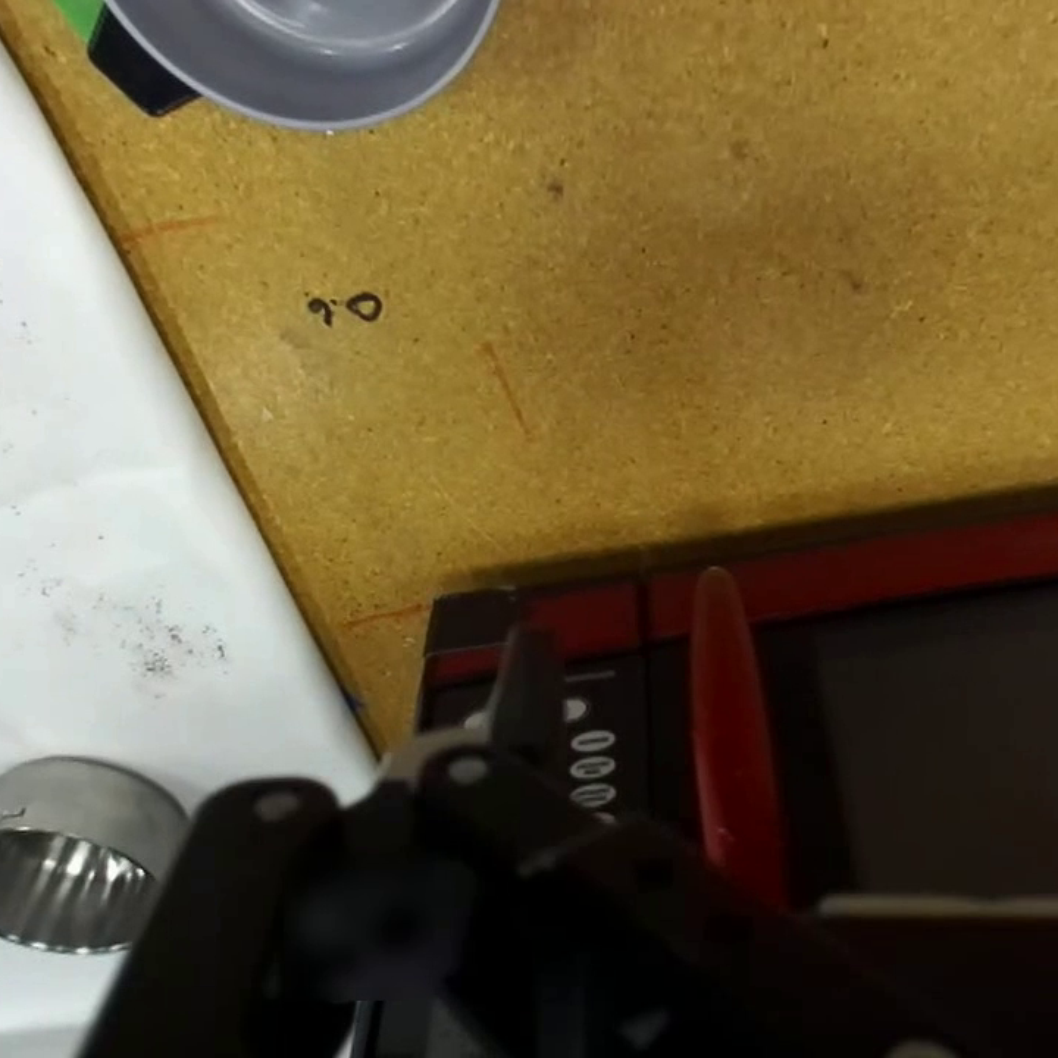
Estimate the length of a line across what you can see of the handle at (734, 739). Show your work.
Actual size ≈ 2.7 cm
Opposite edges: (691, 744), (770, 735)
Size in the image = √((770 − 691)² + (744 − 735)²) = 80 px
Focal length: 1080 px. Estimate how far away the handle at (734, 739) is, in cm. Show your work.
Depth = focal length × actual size / size in the image = 1080 × 2.7 / 80 = 36.5 cm
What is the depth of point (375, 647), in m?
0.567
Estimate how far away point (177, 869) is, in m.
0.098
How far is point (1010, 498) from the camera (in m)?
0.508
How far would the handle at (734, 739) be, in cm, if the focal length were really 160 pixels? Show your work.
Depth = focal length × actual size / size in the image = 160 × 2.7 / 80 = 5.4 cm
